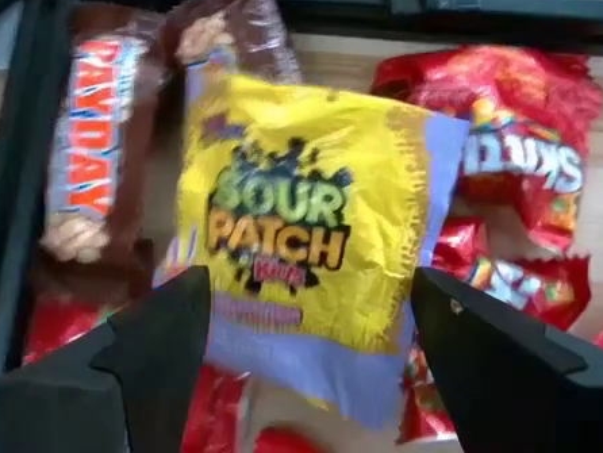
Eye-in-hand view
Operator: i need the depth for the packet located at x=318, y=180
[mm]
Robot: about 107 mm
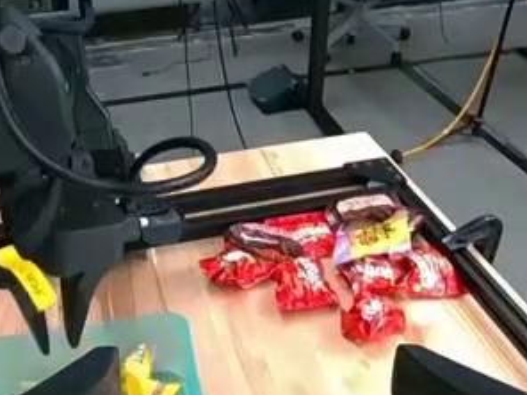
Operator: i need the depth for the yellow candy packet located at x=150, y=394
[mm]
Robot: about 458 mm
